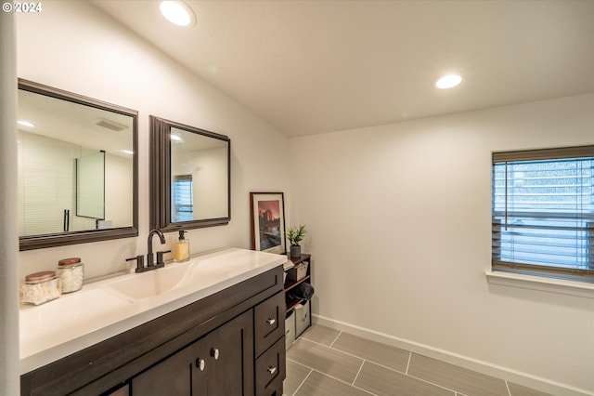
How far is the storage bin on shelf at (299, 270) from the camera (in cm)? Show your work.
Endpoints: (287, 278), (308, 262)
True span ~ 27.4 cm
Span in pixels = sqrt((308 - 287)**2 + (278 - 262)**2) = 26 px
Focal length ~ 240 px
Distance from the camera = focal length * true span / span in pixels = 240 * 27.4 / 26 = 252.9 cm
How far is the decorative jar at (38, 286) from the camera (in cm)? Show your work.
Endpoints: (20, 290), (61, 290)
True span ~ 17.0 cm
Span in pixels = 61 - 20 = 41 px
Distance from the camera = focal length * true span / span in pixels = 240 * 17.0 / 41 = 99.5 cm
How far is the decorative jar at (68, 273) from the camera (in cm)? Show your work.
Endpoints: (70, 257), (70, 293)
True span ~ 16.2 cm
Span in pixels = 293 - 257 = 36 px
Distance from the camera = focal length * true span / span in pixels = 240 * 16.2 / 36 = 108.0 cm
